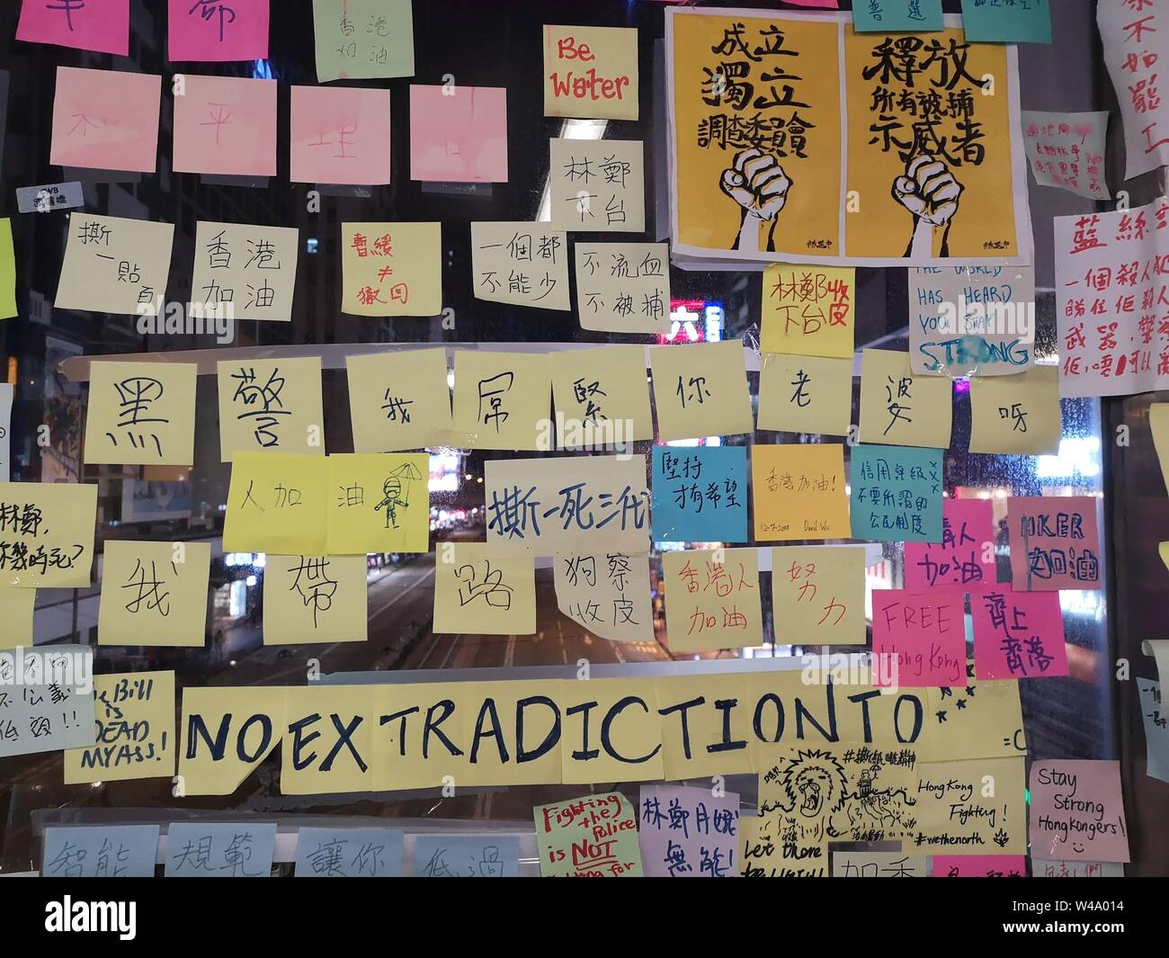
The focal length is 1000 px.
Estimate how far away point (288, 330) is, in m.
0.714
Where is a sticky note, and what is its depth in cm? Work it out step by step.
Pixel: (115, 264)
Endpoints: (61, 273), (170, 255)
Apparent size = √((170 − 61)² + (273 − 255)²) = 110 px
Actual size ≈ 7.8 cm
Distance from the camera = focal length × actual size ÷ apparent size = 1000 × 7.8 ÷ 110 = 70.9 cm
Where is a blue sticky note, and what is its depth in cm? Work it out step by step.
Pixel: (100, 852)
Endpoints: (45, 853), (156, 849)
Apparent size = √((156 − 45)² + (853 − 849)²) = 111 px
Actual size ≈ 7.9 cm
Distance from the camera = focal length × actual size ÷ apparent size = 1000 × 7.9 ÷ 111 = 71.2 cm
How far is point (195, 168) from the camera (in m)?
0.709
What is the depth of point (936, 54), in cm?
74.2
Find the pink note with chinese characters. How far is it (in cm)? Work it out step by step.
Pixel: (105, 120)
Endpoints: (53, 111), (156, 128)
Apparent size = √((156 − 53)² + (128 − 111)²) = 104 px
Actual size ≈ 7.4 cm
Distance from the camera = focal length × actual size ÷ apparent size = 1000 × 7.4 ÷ 104 = 71.2 cm
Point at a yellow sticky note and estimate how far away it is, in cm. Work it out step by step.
Pixel: (140, 414)
Endpoints: (85, 429), (194, 399)
Apparent size = √((194 − 85)² + (429 − 399)²) = 113 px
Actual size ≈ 7.9 cm
Distance from the camera = focal length × actual size ÷ apparent size = 1000 × 7.9 ÷ 113 = 69.9 cm
